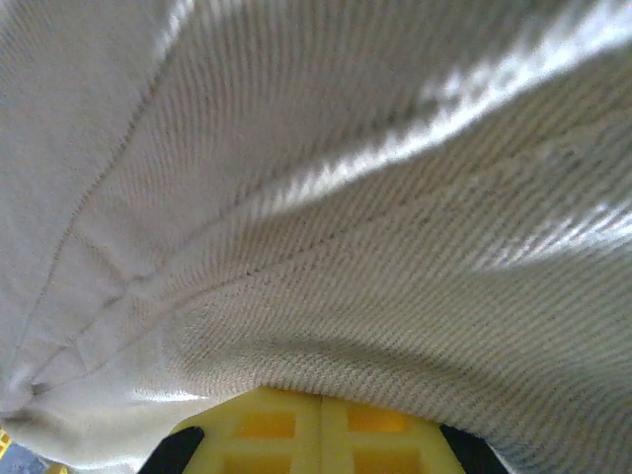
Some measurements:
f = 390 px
(1) Find the distance between pixel (50, 157) and the camera.
A) 13.8 cm
B) 8.9 cm
Solution: B
(2) how far past pixel (430, 392) is pixel (196, 294), depth-wise
A) 2.6 cm
B) 1.2 cm
Solution: A
(3) Which is farther away in this picture, pixel (448, 318) or pixel (182, 334)?
A) pixel (448, 318)
B) pixel (182, 334)
Solution: B
(4) Work out how far pixel (196, 294) is from the tan cloth at (346, 247).
A) 2.5 cm
B) 1.5 cm
C) 4.4 cm
Solution: C
(5) How far into the scene is the tan cloth at (346, 247), counting from the camera?
A) 3.5 cm
B) 6.2 cm
Solution: B
(6) Please tell me the depth of pixel (137, 157) as seen from the camera.
A) 7.4 cm
B) 3.5 cm
Solution: A
(7) I'd like the distance from the camera to pixel (32, 71).
A) 7.6 cm
B) 2.4 cm
C) 4.2 cm
Solution: A
(8) I'd like to know the distance between pixel (182, 334) and pixel (50, 157).
A) 5.2 cm
B) 2.4 cm
C) 0.5 cm
D) 1.1 cm
Solution: A
